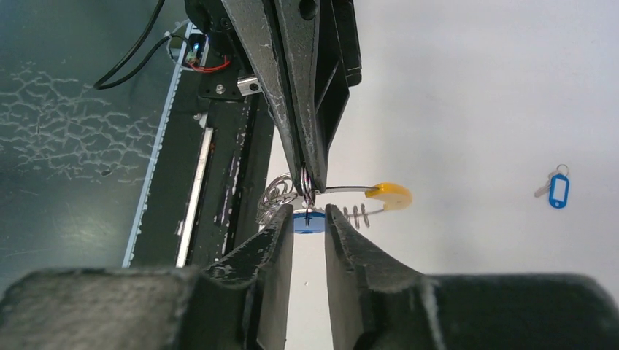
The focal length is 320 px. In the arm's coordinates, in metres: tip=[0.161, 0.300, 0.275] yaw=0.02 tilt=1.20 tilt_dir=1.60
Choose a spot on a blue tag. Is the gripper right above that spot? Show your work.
Blue tag: pixel (560, 182)
Where the gripper would land: (308, 213)
Error right in the picture ≈ 0.331 m
Error up in the picture ≈ 0.086 m
Picture right, in the arm's axes = (cos(yaw), sin(yaw)) = (cos(0.02), sin(0.02)) = (1.000, 0.020)
Picture up, in the arm's axes = (-sin(yaw), cos(yaw)) = (-0.020, 1.000)
Move = error right × picture right + error up × picture up = 0.331 × (1.000, 0.020) + 0.086 × (-0.020, 1.000) = (0.329, 0.093) m
Goal = tip + move = (0.161, 0.300) + (0.329, 0.093) = (0.490, 0.393) m
Distance to move = √(0.329² + 0.093²) = 0.342 m
Lined up (within 0.02 m)? 0.342 ≥ 0.02, so no
